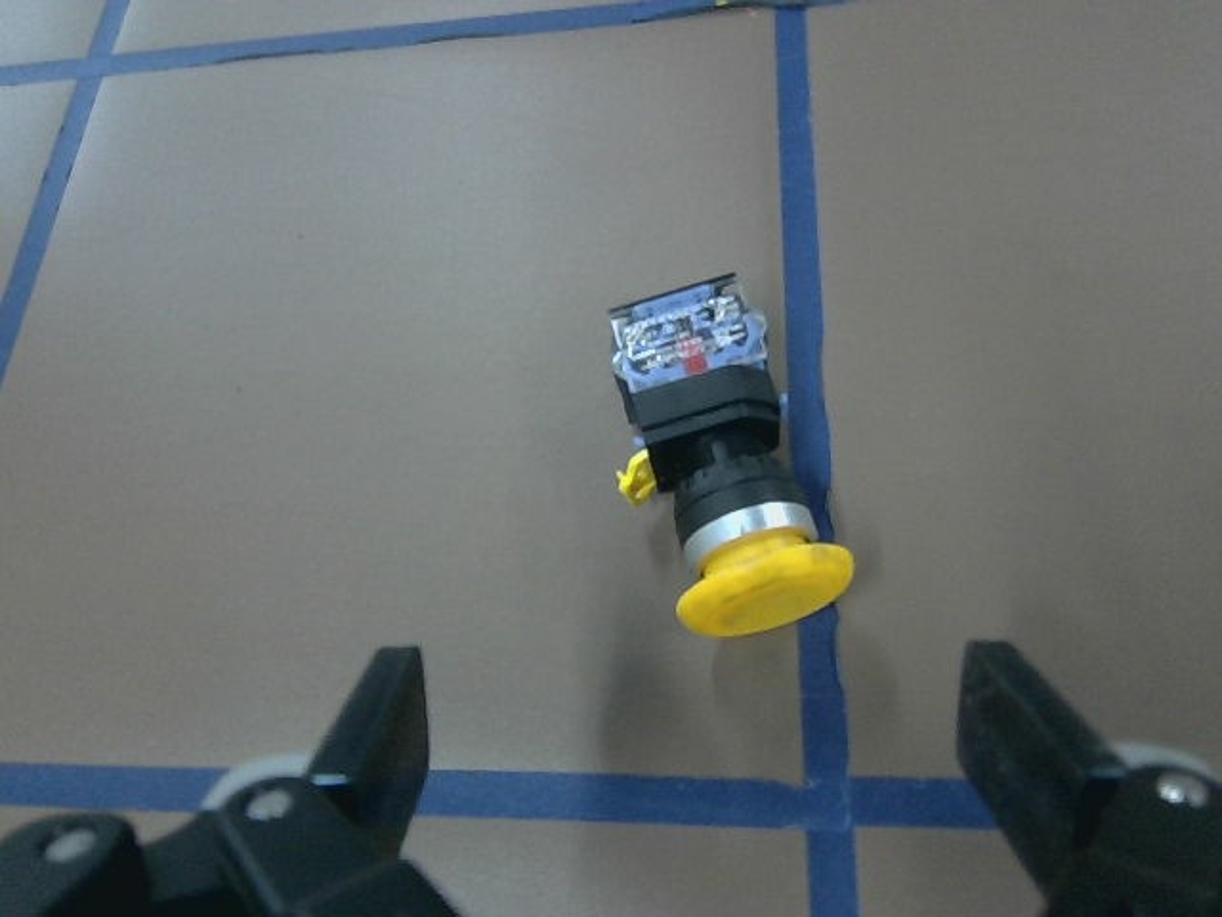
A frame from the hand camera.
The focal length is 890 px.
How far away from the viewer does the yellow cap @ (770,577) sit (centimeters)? Close to 17.5 centimeters.
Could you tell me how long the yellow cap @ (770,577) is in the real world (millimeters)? 37 millimeters end to end.
